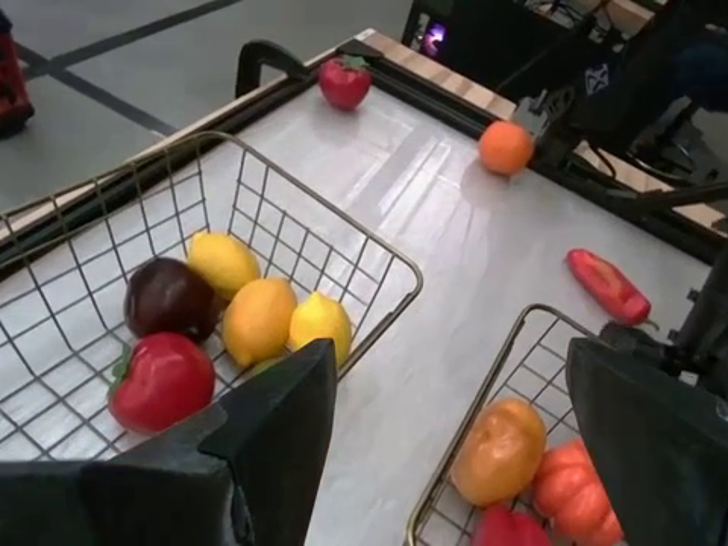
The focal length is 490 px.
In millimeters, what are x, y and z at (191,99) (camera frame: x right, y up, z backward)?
(-741, 753, -2202)

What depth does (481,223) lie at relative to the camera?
638 mm

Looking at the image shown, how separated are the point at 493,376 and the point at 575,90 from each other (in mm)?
484

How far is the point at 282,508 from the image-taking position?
76 mm

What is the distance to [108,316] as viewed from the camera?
424 millimetres

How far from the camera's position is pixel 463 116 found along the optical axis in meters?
0.788

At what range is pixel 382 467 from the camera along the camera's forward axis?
0.397m

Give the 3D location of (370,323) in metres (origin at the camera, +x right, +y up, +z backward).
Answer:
(0.008, -0.050, -0.489)

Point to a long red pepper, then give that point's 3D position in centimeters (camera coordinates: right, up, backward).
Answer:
[607, 285], at (29.7, -1.6, -57.4)

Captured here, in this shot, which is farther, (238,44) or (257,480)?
(238,44)

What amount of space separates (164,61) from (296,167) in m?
2.089

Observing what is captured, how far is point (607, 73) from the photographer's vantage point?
615 millimetres

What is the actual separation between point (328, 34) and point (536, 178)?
2612 mm

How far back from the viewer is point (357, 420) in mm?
418

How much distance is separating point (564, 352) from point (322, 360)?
19.38 inches

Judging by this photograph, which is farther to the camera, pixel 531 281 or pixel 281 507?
pixel 531 281

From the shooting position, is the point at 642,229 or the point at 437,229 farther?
the point at 642,229

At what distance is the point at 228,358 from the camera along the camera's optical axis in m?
0.426
